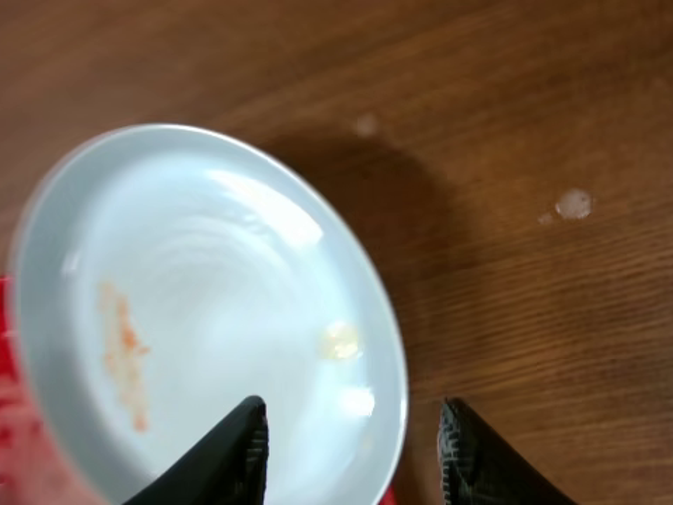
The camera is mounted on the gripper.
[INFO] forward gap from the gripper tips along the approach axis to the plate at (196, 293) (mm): 111
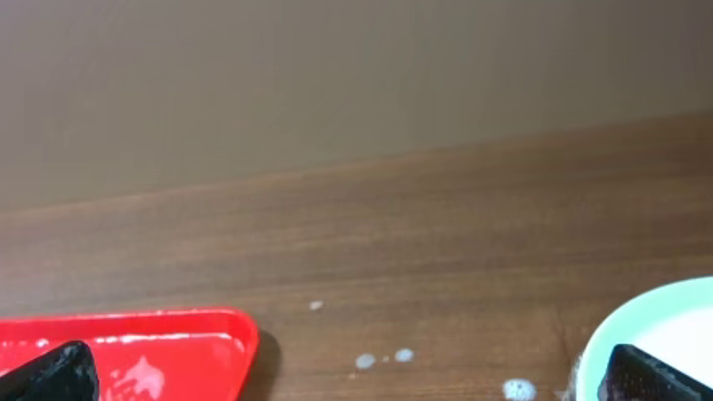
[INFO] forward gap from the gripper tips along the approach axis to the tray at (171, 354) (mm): 222
